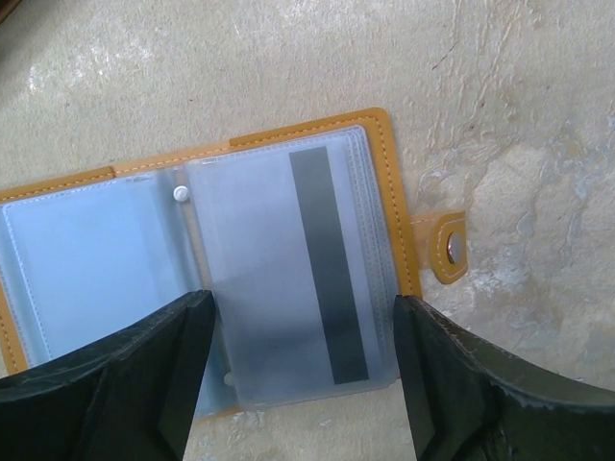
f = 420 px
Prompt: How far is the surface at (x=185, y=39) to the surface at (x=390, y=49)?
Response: around 74mm

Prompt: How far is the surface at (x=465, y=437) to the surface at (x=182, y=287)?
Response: around 108mm

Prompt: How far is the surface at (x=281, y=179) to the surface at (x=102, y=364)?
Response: around 83mm

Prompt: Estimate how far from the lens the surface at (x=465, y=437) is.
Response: around 75mm

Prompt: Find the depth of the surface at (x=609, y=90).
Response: around 151mm

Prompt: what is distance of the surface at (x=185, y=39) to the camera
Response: around 150mm

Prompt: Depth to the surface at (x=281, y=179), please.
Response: around 144mm

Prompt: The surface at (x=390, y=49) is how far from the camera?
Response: around 150mm

